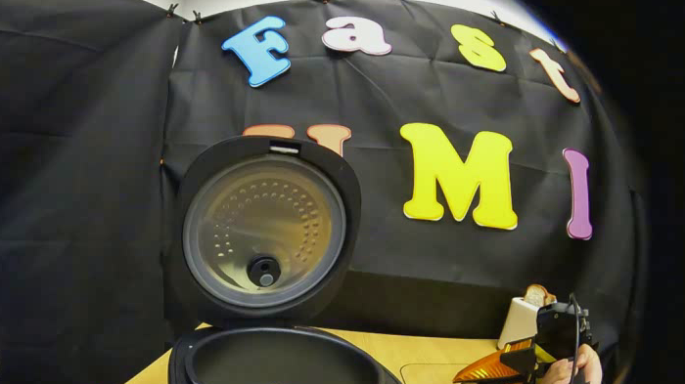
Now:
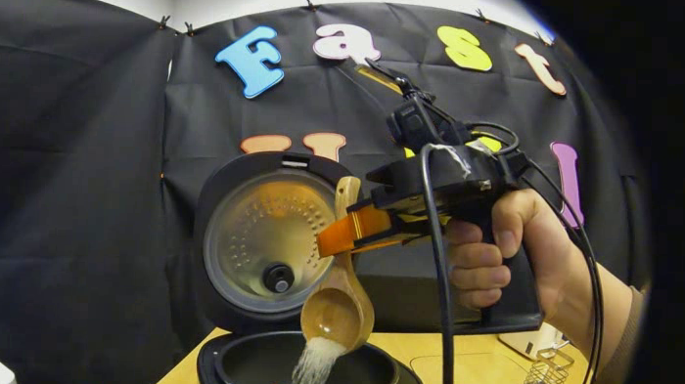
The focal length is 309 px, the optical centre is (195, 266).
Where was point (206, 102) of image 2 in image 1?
[211, 89]
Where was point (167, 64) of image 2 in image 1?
[173, 51]
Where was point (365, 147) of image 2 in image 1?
[370, 140]
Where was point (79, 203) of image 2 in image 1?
[75, 187]
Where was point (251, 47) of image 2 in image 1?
[258, 36]
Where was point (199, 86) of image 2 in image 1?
[204, 73]
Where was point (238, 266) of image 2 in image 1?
[220, 256]
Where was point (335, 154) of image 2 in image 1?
[339, 147]
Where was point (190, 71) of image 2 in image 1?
[196, 59]
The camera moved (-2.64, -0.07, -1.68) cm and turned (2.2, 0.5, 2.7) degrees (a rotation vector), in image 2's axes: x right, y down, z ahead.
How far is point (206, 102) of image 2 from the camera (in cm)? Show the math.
Match in image 1: (211, 89)
Lens distortion: too large to triangulate
Depth ~ 93.3 cm
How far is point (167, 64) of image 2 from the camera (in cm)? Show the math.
Match in image 1: (173, 51)
Lens distortion: too large to triangulate
Depth ~ 96.1 cm
